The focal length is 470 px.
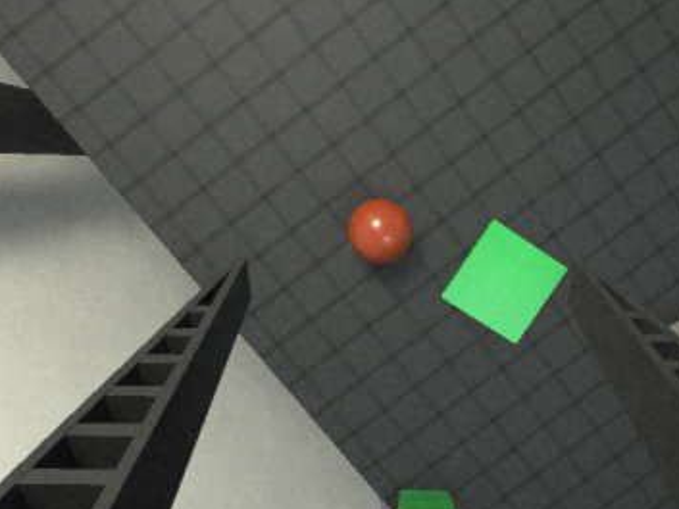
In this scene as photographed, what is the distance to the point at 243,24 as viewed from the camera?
1.321ft

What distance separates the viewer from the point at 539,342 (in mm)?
455

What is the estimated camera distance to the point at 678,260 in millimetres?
436

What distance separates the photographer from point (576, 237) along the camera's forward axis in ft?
1.42

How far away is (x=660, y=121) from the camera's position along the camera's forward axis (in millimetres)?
409

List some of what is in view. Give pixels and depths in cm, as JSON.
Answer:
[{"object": "tile", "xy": [504, 281], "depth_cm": 44.0}, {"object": "ball", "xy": [379, 231], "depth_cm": 38.0}]

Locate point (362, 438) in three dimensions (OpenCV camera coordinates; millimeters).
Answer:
(27, 182, 478)

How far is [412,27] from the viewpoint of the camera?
1.309ft

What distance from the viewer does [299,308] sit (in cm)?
45.3

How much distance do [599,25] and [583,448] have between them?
0.42 m

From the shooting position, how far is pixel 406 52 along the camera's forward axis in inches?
15.89

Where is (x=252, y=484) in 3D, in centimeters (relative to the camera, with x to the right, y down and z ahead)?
(-13.9, 38.8, 84.1)
